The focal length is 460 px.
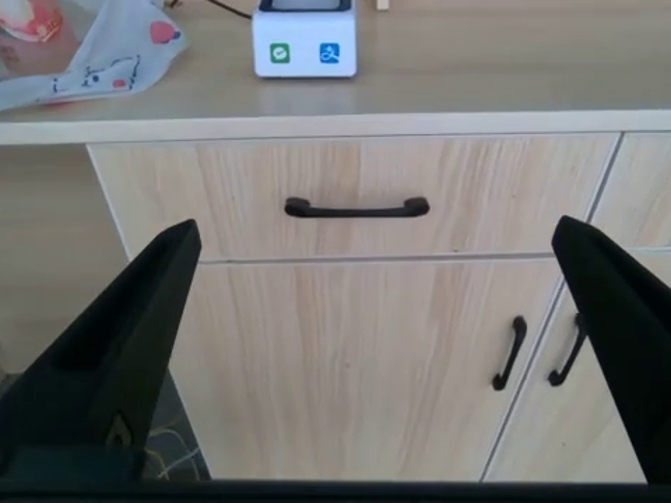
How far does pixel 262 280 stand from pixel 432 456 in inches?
19.65

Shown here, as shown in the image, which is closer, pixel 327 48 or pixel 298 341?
pixel 327 48

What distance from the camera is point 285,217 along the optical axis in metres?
0.447

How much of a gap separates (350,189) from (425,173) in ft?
0.238

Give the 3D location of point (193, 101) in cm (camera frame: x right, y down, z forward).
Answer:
(-12.6, -13.4, 40.9)

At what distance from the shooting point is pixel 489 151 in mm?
419

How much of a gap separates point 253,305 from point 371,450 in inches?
14.84

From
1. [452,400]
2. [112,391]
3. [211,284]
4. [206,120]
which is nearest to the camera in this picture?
[112,391]

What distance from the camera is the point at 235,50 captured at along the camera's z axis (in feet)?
1.724

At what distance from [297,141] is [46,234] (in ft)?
2.622

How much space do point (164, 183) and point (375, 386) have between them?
0.393 meters

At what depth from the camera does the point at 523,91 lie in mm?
445

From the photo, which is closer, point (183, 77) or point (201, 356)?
point (183, 77)

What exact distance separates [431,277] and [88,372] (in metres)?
0.470

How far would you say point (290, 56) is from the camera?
1.407ft

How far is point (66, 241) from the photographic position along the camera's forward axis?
3.187ft

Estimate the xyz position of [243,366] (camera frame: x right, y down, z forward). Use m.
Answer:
(-0.116, 0.147, 0.581)

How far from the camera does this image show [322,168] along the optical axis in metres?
0.416

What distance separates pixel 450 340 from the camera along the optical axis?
59.6 cm

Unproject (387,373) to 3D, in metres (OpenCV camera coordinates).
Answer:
(0.072, 0.168, 0.624)

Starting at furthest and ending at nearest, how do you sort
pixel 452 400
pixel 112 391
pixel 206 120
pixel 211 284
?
pixel 452 400, pixel 211 284, pixel 206 120, pixel 112 391

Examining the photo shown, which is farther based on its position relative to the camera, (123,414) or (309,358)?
(309,358)

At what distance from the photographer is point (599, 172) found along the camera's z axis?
450mm
